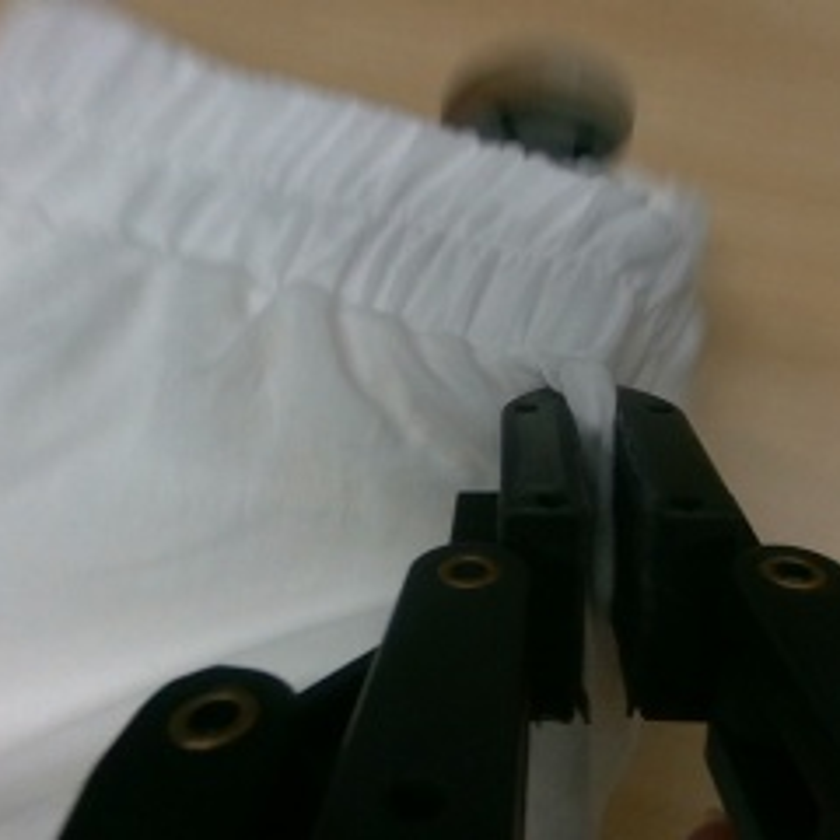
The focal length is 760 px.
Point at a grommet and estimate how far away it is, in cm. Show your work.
Location: (540, 92)
Opposite edges: (460, 72), (631, 124)
Apparent span = √((631 - 460)² + (124 - 72)²) = 179 px
True span ≈ 4.9 cm
Depth = focal length · true span / apparent span = 760 · 4.9 / 179 = 20.8 cm
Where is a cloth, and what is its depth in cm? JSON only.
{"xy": [124, 435], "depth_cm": 14.2}
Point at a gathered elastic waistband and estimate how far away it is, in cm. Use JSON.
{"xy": [348, 194], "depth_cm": 16.4}
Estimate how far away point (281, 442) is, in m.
0.140
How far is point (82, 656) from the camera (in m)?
0.119
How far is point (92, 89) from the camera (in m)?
0.175
